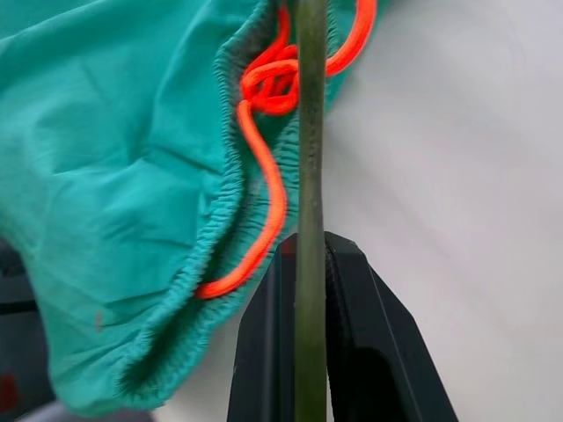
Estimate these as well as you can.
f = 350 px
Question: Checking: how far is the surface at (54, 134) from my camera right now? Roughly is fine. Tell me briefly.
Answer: Measured from the camera, the surface at (54, 134) is 14 cm away.

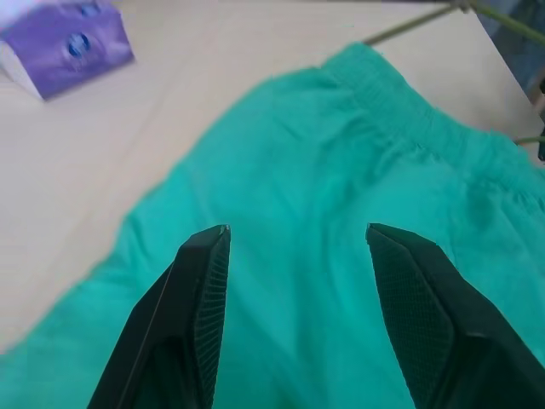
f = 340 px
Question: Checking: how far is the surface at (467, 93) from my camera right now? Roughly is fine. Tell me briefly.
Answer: Measured from the camera, the surface at (467, 93) is 32 cm away.

